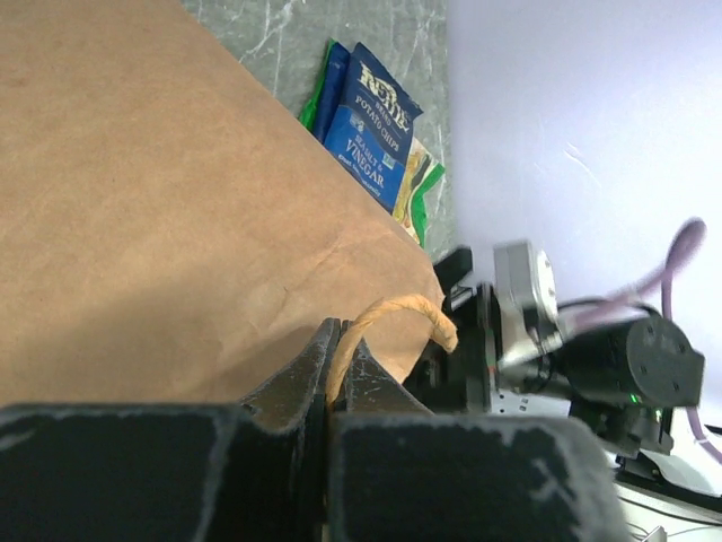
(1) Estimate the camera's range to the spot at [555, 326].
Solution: 25 centimetres or so.
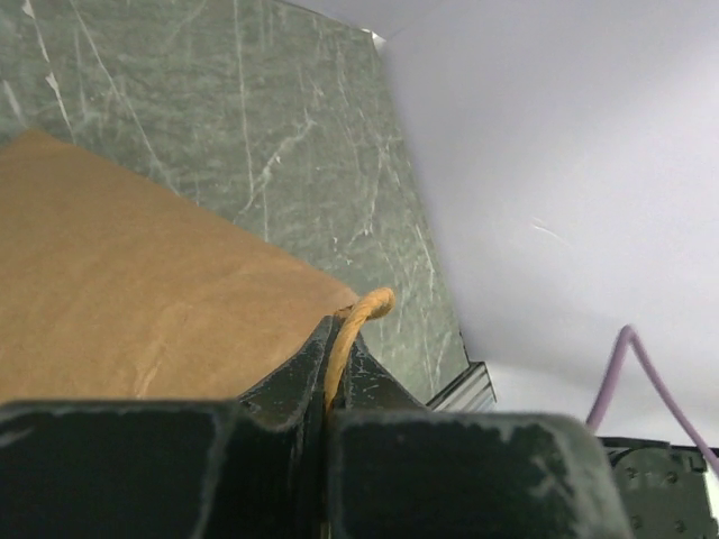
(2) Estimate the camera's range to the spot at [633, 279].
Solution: 73 centimetres or so.
